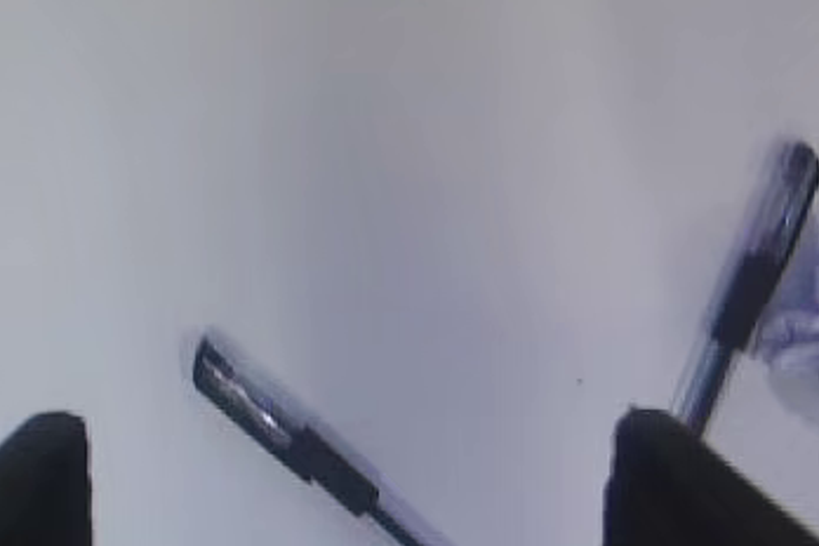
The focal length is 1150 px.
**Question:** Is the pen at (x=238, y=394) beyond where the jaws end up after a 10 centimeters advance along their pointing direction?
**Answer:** yes

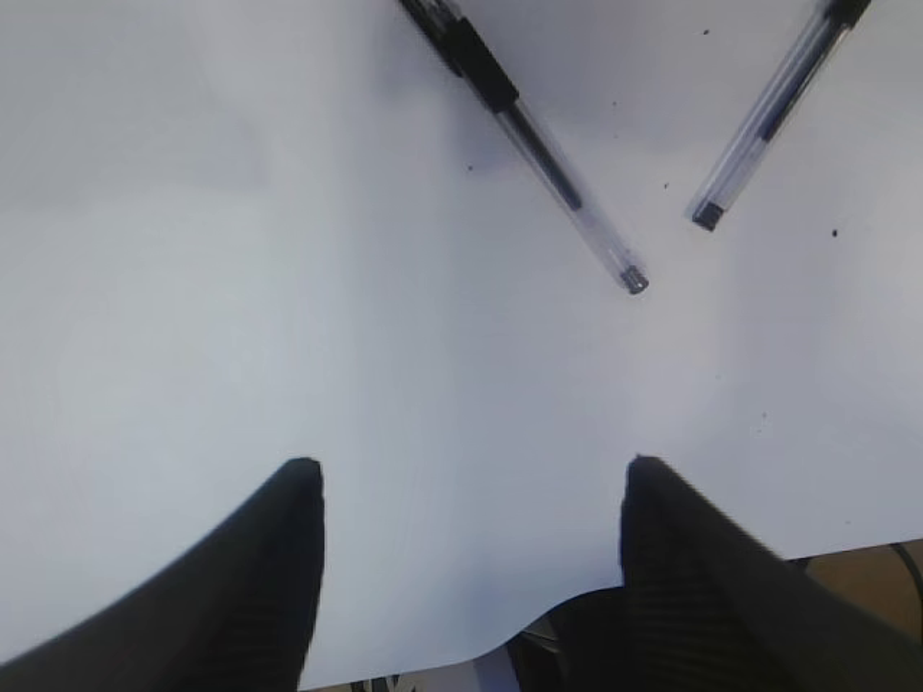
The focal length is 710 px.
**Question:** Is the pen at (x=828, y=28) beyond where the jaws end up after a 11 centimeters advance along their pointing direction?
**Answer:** yes

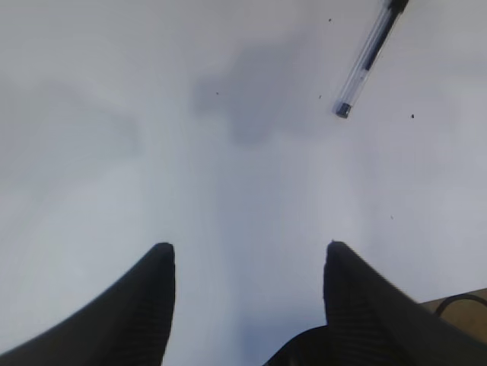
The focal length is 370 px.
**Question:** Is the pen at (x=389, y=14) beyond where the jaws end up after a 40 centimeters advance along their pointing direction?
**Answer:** no

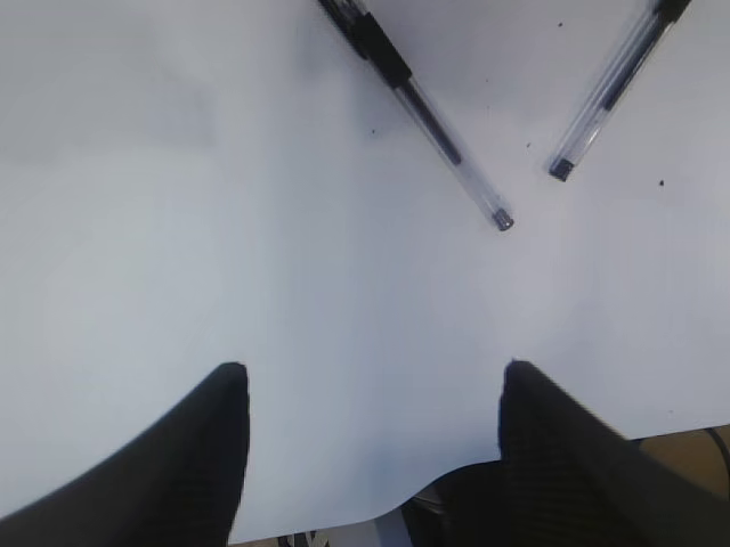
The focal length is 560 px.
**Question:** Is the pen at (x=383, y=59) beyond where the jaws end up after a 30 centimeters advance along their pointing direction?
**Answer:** no

